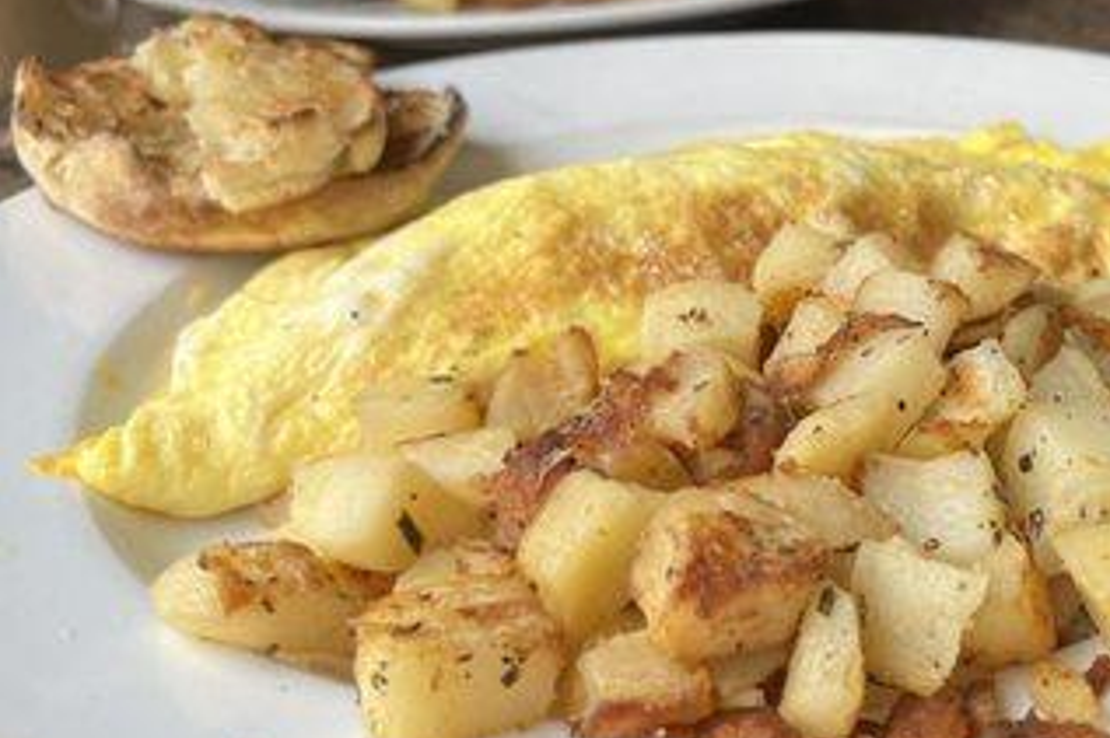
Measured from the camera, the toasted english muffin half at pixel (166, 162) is 55 cm away.
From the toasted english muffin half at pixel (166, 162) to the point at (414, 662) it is 19 cm.
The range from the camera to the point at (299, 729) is 41 cm.
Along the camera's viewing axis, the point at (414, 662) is 40 cm out.
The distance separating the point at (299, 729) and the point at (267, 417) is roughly 10 cm.
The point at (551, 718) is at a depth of 41 cm.
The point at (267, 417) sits 49 cm from the camera.
